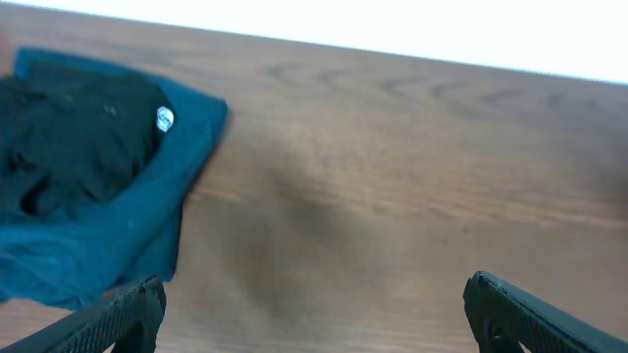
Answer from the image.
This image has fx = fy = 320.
[request] would 400 millimetres of forward travel leave the gripper short of the black garment at (81, 135)
Write 1 for yes and 0 for no.
[reply] 0
[request] What's the distance from the claw tips to the white label, in mm? A rough figure will do. Tell me briefly.
[reply] I estimate 343 millimetres.
[request] Quick one: lateral offset from the jaws to the dark cloth at (103, 244), in mm? A rough figure will do. Tell me briefly.
[reply] 191 millimetres to the left to line up with the dark cloth at (103, 244).
[request] Which way should I jog the tool to line it up with the black garment at (81, 135), left or right? Tell me briefly.
[reply] For the black garment at (81, 135), it's left.
